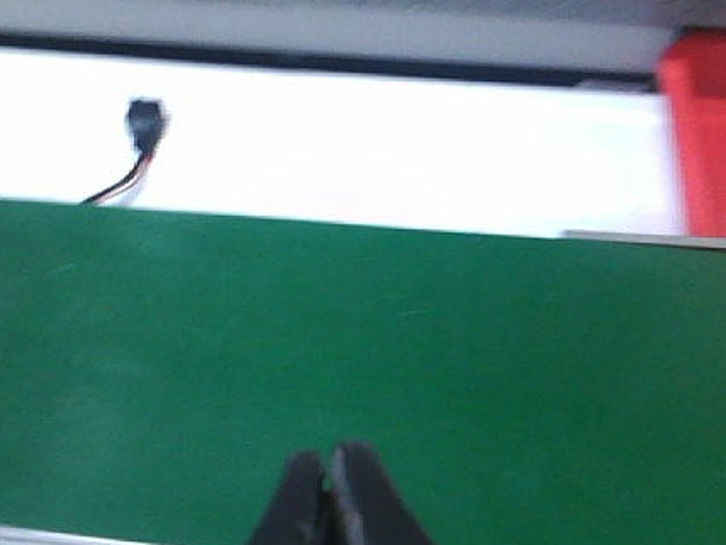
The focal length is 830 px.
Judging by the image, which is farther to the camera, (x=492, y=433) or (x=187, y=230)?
(x=187, y=230)

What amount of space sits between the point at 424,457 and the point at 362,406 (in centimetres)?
2.9

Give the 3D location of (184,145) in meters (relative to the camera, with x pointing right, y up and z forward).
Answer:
(-0.102, 0.072, 0.472)

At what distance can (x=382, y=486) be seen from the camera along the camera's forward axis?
0.325ft

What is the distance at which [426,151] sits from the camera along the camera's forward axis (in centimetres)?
46.8

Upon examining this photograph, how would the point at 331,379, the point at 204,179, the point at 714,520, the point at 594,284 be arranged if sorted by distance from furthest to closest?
the point at 204,179 > the point at 594,284 > the point at 331,379 > the point at 714,520

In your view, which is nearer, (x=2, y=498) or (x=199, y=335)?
(x=2, y=498)

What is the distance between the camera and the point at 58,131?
48.0 centimetres

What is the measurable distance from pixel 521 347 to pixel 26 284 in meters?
0.199

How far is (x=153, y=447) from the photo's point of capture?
29.6cm

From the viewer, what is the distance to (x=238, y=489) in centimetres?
28.6

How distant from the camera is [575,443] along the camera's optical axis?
295 mm

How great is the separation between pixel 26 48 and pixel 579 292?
1.288ft

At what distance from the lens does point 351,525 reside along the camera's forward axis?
0.089m

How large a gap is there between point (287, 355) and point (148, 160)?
19.7 cm

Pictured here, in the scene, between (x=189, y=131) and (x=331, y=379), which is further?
(x=189, y=131)

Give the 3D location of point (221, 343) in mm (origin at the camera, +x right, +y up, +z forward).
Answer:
(-55, -28, 319)

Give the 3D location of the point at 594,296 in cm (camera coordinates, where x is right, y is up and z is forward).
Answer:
(9.0, -0.9, 32.9)

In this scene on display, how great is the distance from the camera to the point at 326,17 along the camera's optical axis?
1.569ft

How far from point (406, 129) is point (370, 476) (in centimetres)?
39.3

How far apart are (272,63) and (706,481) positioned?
0.348 meters

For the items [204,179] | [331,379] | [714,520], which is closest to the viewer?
[714,520]

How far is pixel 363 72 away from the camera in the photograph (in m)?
0.512
